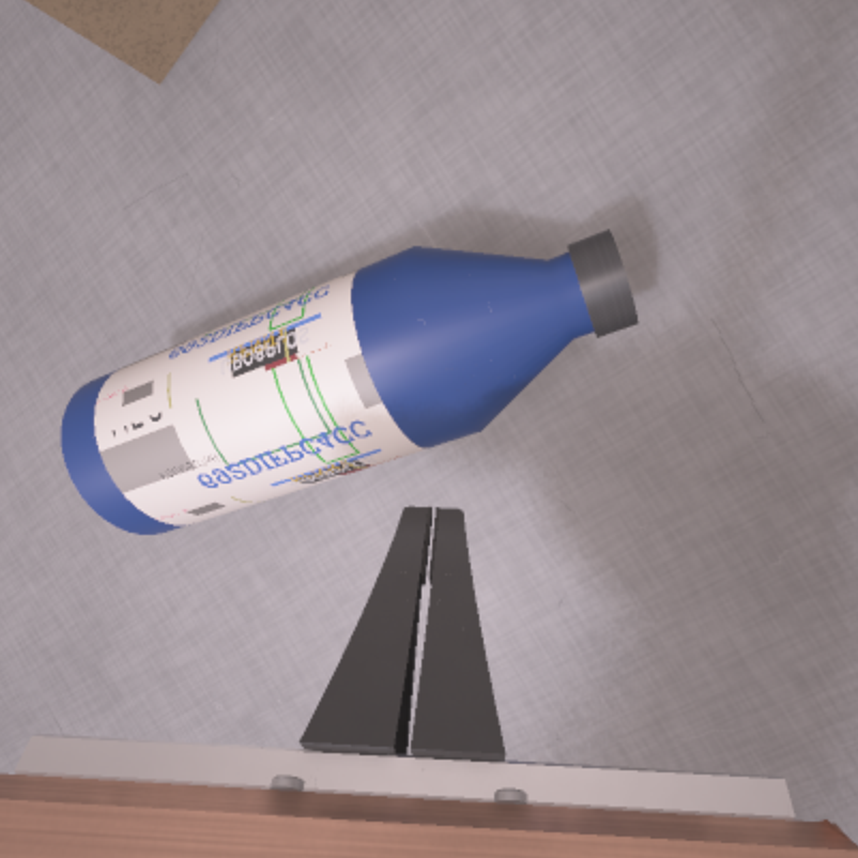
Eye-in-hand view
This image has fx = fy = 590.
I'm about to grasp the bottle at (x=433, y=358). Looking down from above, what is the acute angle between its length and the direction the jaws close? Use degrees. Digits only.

21

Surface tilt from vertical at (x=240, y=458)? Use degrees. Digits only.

60

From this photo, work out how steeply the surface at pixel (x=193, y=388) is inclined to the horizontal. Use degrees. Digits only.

18

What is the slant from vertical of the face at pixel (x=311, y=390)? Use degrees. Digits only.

84

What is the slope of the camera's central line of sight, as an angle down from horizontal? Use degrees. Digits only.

72

